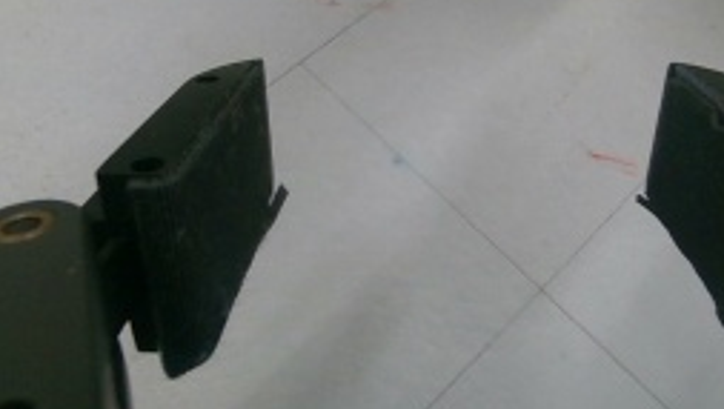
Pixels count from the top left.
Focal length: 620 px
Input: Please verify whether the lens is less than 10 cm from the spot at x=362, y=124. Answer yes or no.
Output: no
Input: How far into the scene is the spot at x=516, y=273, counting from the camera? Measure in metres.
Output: 0.152 m
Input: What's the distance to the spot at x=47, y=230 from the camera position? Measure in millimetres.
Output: 80 mm
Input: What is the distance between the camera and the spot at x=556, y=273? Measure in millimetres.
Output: 151 mm
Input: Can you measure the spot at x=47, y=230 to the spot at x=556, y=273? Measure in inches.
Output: 4.4 in
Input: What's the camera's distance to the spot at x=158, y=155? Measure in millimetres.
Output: 84 mm
